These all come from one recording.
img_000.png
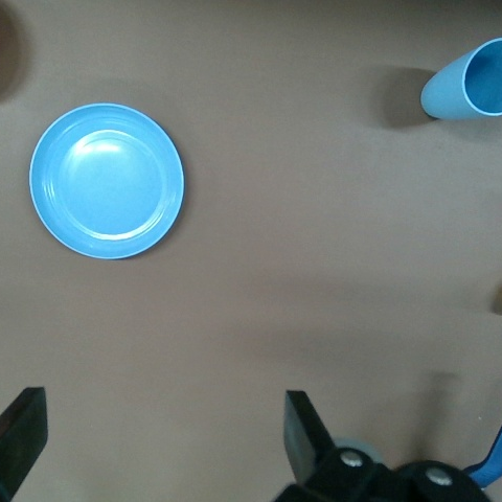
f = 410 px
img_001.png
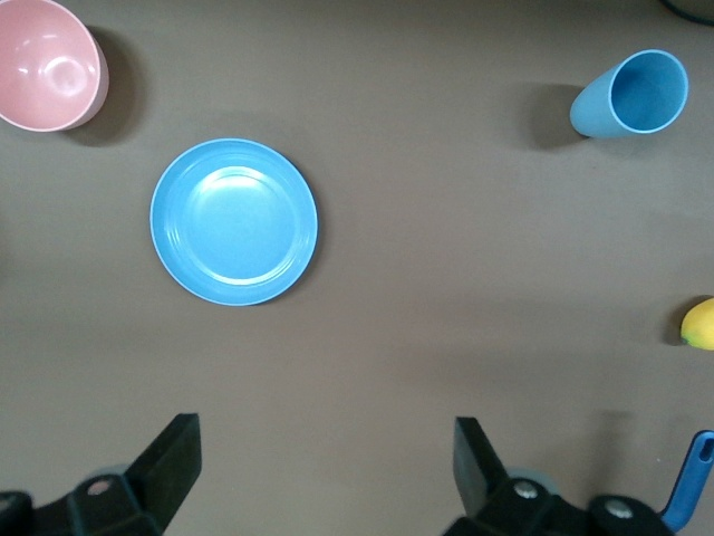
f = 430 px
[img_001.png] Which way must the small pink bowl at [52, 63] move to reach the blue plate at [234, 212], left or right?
Right

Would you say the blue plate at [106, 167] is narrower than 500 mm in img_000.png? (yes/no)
Yes

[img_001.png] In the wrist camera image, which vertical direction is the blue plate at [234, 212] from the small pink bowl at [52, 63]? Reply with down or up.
Down

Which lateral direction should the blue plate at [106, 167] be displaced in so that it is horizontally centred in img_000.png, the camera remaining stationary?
Right

